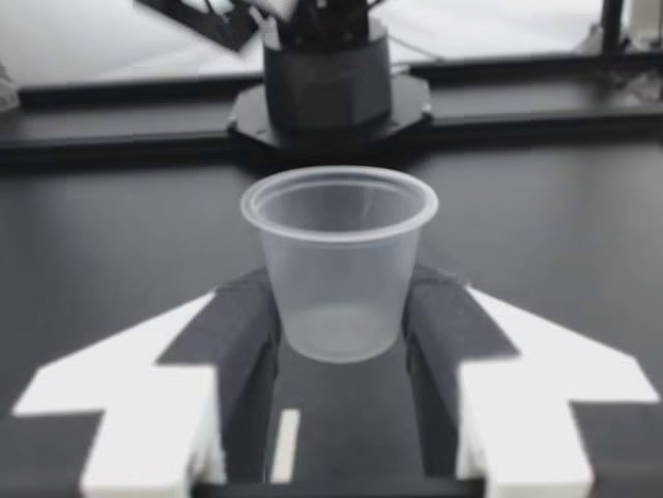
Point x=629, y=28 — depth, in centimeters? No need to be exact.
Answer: 77 centimeters, roughly.
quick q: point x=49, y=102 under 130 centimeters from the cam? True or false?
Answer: true
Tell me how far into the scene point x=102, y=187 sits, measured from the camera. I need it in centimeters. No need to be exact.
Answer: Roughly 60 centimeters from the viewpoint.
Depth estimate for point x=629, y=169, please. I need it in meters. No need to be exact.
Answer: It's 0.54 meters away.
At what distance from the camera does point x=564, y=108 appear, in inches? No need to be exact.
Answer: It's about 26 inches away.
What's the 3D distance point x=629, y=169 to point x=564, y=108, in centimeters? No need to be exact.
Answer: approx 14 centimeters
